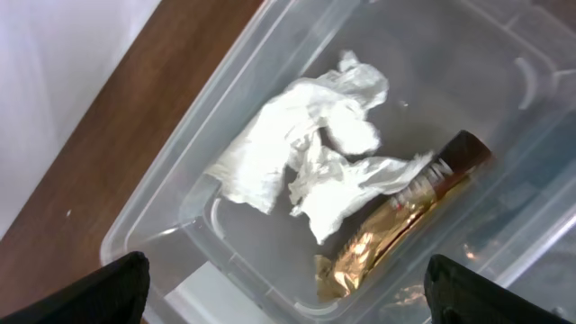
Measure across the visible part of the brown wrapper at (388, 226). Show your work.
Physical span ≈ 16.0 cm
Edge pixels: (317, 288), (484, 145)
Span in the image = √((484 - 317)² + (288 - 145)²) = 220 px
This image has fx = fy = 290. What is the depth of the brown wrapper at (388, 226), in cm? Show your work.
Distance from the camera = focal length · physical span / span in the image = 290 · 16.0 / 220 = 21.1 cm
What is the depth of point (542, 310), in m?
0.061
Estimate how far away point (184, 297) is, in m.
0.206
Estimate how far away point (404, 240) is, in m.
0.242
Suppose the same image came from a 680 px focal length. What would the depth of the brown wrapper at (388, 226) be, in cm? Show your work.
Distance from the camera = focal length · physical span / span in the image = 680 · 16.0 / 220 = 49.5 cm
